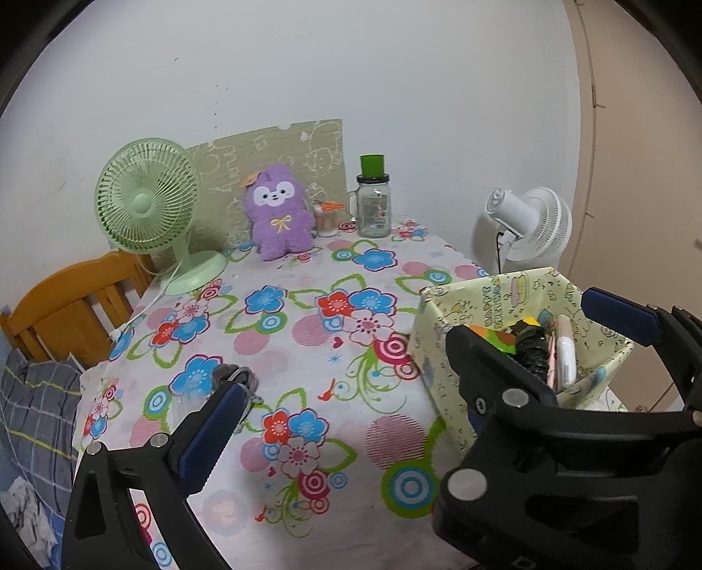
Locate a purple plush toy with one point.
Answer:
[280, 213]

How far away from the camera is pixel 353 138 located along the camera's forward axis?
0.59m

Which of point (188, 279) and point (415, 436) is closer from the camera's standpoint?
point (415, 436)

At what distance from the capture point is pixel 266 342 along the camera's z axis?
1.154ft

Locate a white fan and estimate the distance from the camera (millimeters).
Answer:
(533, 228), 654 millimeters

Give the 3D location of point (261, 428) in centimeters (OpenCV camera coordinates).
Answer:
(-9.6, 12.6, 24.8)

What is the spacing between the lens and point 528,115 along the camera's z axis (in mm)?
633

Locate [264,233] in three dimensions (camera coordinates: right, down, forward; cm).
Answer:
(-18.8, -15.5, 53.1)

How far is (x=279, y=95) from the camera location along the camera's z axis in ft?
1.54

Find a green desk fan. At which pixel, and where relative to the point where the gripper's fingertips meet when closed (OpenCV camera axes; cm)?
(147, 202), offset (-34.3, -20.8, 19.5)

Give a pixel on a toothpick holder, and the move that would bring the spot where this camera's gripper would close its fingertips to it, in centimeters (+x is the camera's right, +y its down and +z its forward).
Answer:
[327, 219], offset (-6.2, -23.8, 47.7)

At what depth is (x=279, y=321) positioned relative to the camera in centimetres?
38.7

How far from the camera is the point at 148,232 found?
362 millimetres

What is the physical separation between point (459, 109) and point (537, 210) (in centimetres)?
38.3

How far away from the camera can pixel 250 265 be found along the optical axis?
0.55m

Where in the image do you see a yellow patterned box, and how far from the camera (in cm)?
[518, 351], 22.8 cm

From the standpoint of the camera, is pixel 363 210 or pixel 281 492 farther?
pixel 363 210

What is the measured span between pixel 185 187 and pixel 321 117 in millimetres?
370

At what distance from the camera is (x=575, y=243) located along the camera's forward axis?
918mm

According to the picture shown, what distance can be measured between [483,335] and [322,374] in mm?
181

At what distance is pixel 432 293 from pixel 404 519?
0.673 ft

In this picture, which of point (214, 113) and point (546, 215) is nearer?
point (214, 113)
